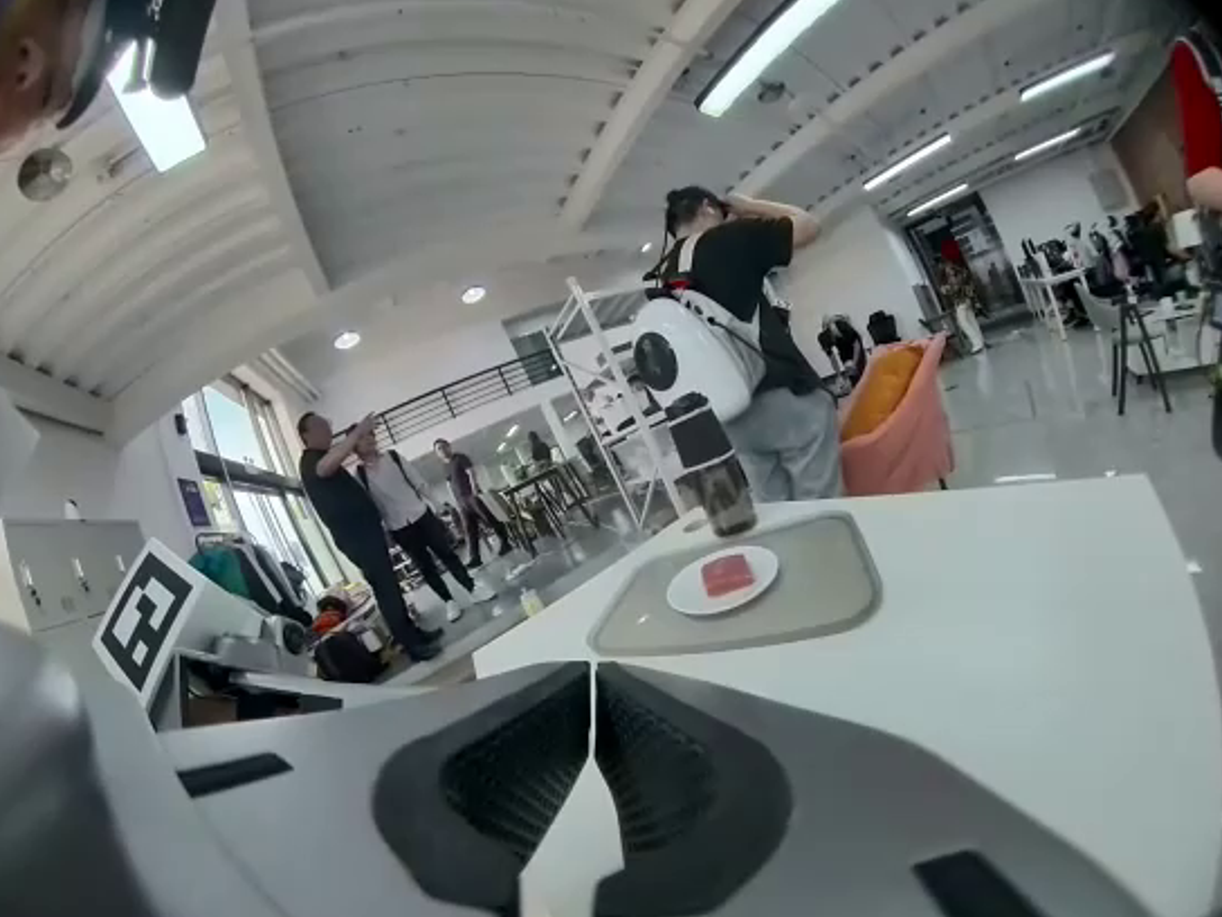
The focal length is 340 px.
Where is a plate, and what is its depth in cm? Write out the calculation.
Location: (692, 589)
Endpoints: (671, 602), (777, 559)
Size in the image = √((777 − 671)² + (602 − 559)²) = 114 px
Real size ≈ 15.5 cm
Distance = focal length × real size / size in the image = 340 × 15.5 / 114 = 46.2 cm
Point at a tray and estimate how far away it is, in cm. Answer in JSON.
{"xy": [836, 580], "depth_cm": 32.4}
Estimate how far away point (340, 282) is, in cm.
172.9
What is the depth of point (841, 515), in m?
0.438
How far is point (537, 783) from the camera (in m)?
0.077
